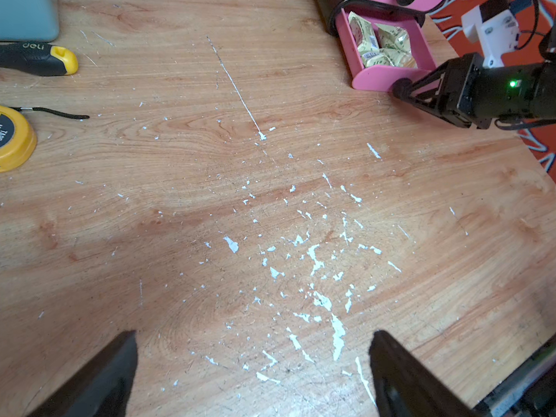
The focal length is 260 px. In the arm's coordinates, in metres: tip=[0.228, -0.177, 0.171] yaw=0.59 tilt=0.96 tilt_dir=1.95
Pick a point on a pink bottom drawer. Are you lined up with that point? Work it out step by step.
Pink bottom drawer: at (375, 78)
Going straight down, the gripper lands at: (200, 338)
Offset right in the image ≈ 0.247 m
Offset up in the image ≈ 0.346 m
Image right, in the arm's axes = (cos(yaw), sin(yaw)) = (cos(0.59), sin(0.59)) = (0.831, 0.556)
Image up, in the arm's axes = (-sin(yaw), cos(yaw)) = (-0.556, 0.831)
Move = offset right × image right + offset up × image up = 0.247 × (0.831, 0.556) + 0.346 × (-0.556, 0.831) = (0.013, 0.425) m
New position = tip + move = (0.228, -0.177) + (0.013, 0.425) = (0.241, 0.248) m
Length of the move = √(0.013² + 0.425²) = 0.425 m
Lined up (within 0.02 m)? 0.425 ≥ 0.02, so no
